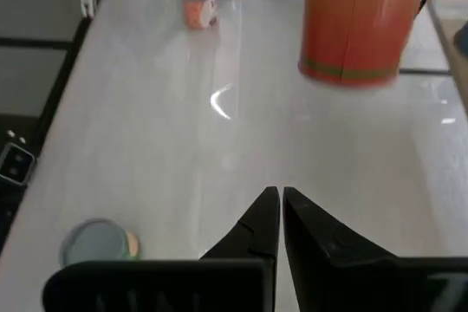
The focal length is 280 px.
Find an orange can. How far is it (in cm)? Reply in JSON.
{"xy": [356, 29], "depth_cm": 16.7}
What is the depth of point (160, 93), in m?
0.452
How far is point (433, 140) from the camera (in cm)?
44.2
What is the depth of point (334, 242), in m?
0.065
